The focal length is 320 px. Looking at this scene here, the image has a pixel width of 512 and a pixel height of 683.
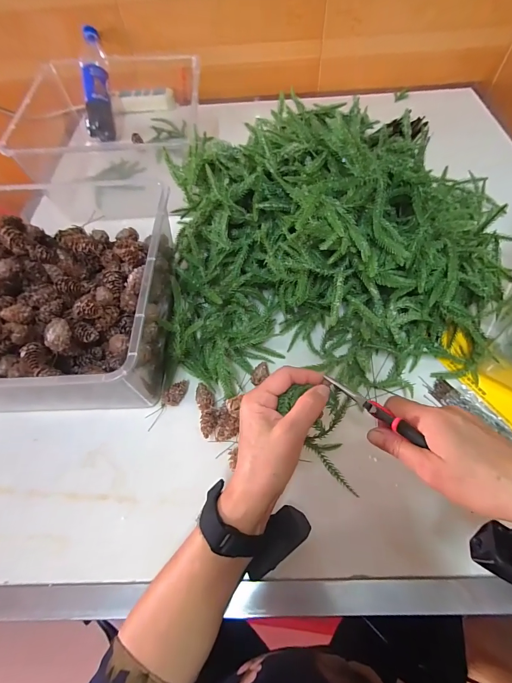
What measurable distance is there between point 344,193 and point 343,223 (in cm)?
3.3

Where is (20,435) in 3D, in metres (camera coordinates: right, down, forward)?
(-0.310, 0.124, 0.422)

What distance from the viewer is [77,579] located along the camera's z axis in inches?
12.94

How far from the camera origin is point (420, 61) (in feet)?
2.667

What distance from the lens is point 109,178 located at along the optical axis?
67.8cm

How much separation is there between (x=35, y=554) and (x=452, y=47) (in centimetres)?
126.4

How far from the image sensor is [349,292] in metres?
0.435

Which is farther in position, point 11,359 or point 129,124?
point 129,124

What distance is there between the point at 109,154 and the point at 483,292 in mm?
766

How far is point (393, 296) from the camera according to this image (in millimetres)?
439

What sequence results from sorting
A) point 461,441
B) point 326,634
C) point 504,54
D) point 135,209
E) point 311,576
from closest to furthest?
1. point 461,441
2. point 311,576
3. point 326,634
4. point 135,209
5. point 504,54

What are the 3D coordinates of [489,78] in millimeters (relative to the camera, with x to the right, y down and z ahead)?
(591, -666, 812)

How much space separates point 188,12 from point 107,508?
99.3 cm

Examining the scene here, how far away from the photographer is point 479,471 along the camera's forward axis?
224 mm

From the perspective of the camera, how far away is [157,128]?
28.56 inches

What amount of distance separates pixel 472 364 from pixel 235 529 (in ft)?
1.165

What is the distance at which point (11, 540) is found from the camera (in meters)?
0.356

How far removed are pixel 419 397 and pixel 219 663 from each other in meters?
0.470

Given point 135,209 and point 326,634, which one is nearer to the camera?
point 326,634

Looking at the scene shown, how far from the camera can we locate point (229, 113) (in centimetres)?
81.8

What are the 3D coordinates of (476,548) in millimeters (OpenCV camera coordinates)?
(168, 157, 243)

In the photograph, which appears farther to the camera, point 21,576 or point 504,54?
point 504,54

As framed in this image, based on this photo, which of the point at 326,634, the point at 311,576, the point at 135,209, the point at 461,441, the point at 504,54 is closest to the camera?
the point at 461,441
